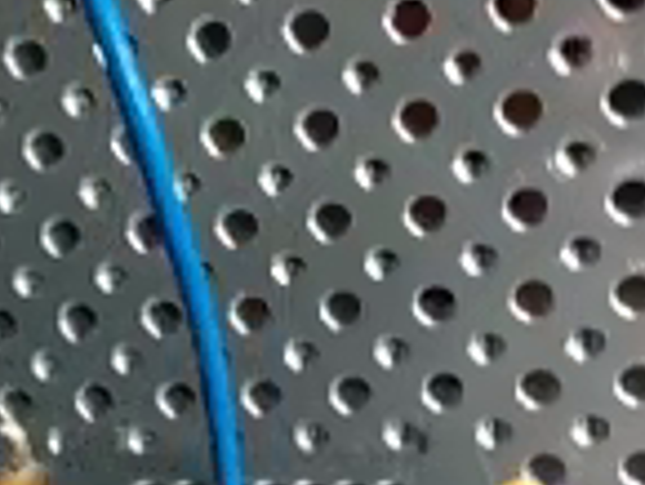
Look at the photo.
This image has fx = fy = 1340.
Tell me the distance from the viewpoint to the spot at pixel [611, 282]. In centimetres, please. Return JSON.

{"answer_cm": 27.4}

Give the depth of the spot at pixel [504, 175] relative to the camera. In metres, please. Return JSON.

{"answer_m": 0.271}

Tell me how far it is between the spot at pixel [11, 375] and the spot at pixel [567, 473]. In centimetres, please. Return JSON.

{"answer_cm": 12.8}

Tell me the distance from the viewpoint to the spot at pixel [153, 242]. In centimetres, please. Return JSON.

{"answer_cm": 29.2}

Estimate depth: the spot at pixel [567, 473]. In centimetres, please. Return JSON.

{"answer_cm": 29.1}

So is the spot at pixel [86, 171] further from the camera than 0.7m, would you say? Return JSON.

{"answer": false}

